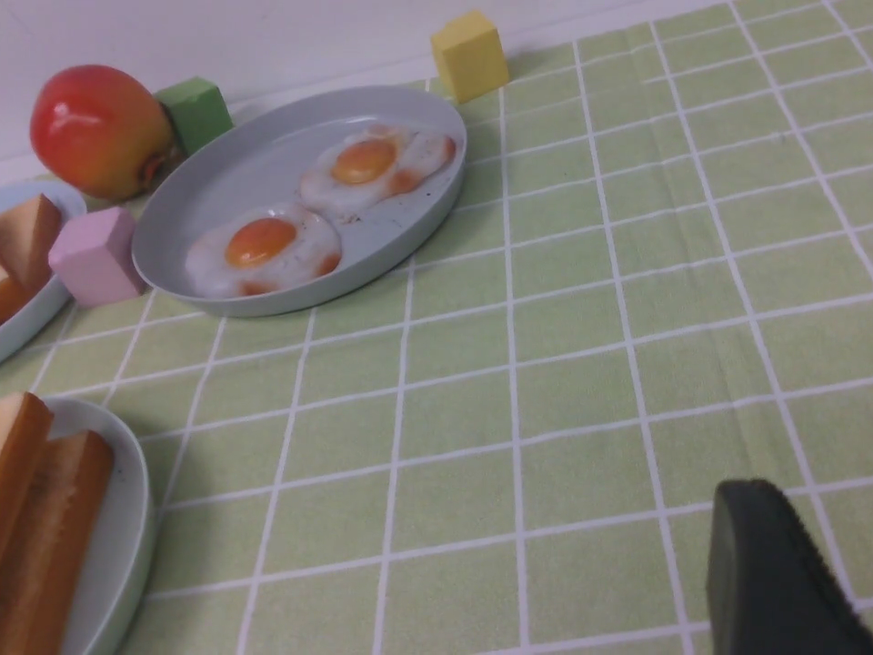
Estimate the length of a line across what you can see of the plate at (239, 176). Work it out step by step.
True size ≈ 18.6 cm
Edges: (142, 276), (466, 132)
Apparent size = sqrt((466 - 142)^2 + (276 - 132)^2) = 355 px
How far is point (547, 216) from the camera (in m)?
0.403
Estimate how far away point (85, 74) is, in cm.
48.1
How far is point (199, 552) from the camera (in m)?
0.311
